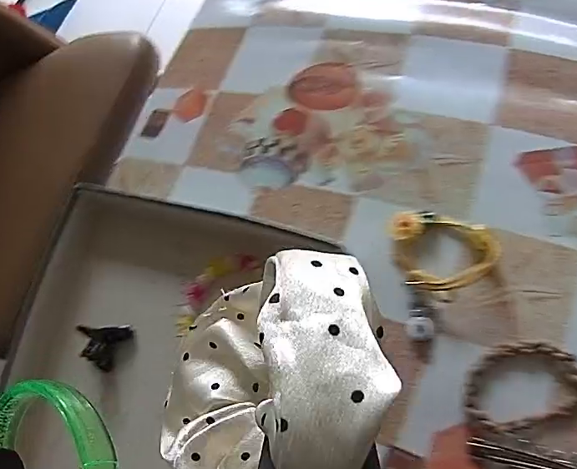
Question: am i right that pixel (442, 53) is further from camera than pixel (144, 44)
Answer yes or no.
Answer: no

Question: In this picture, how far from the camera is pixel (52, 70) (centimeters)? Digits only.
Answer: 72.5

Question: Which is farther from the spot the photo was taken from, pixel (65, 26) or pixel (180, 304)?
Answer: pixel (65, 26)

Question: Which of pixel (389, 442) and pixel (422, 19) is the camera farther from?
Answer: pixel (422, 19)

